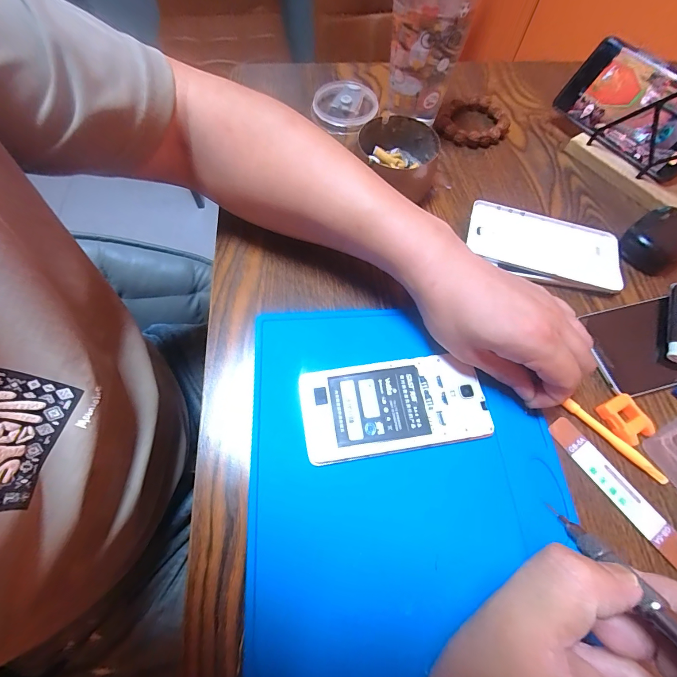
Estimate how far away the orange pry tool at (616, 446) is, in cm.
26.4
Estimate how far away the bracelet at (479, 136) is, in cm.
42.5
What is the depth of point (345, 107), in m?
0.423
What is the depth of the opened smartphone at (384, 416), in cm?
26.5
